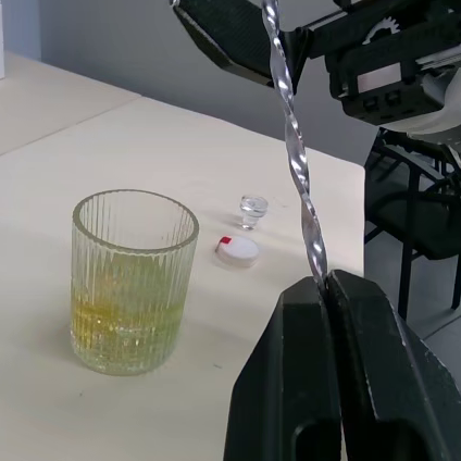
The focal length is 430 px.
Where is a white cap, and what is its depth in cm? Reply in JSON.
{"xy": [237, 251], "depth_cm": 40.3}
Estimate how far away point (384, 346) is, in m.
0.066
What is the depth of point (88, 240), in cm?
23.1
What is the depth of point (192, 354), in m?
0.301
